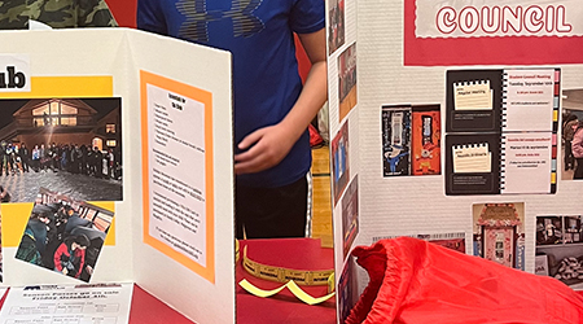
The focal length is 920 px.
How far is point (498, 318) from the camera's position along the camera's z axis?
1376 mm

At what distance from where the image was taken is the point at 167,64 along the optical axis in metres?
1.49

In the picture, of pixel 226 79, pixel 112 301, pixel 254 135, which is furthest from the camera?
pixel 254 135

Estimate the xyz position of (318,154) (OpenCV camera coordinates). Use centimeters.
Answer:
(14, -4, 483)

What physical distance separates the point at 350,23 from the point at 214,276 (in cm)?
47

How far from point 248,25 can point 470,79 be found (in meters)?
0.74

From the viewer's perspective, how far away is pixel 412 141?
5.28 feet

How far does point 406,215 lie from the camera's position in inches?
64.5

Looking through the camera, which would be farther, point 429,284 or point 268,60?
point 268,60

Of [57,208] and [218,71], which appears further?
[57,208]

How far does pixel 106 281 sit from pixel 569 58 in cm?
91

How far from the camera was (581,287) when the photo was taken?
5.50 ft

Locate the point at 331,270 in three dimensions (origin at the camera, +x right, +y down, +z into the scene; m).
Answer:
(0.07, 0.20, 1.74)

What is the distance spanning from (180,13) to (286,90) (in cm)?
32

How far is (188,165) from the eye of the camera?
1.48m

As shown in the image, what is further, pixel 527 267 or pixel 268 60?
pixel 268 60

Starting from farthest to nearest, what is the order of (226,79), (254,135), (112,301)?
(254,135) > (112,301) > (226,79)

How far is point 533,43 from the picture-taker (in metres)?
1.59

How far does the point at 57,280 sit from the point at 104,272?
0.28 feet

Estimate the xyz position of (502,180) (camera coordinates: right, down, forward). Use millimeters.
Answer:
(362, 31, 1628)

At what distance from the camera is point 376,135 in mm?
1603

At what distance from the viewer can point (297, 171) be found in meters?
2.35

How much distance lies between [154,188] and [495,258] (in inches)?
24.0
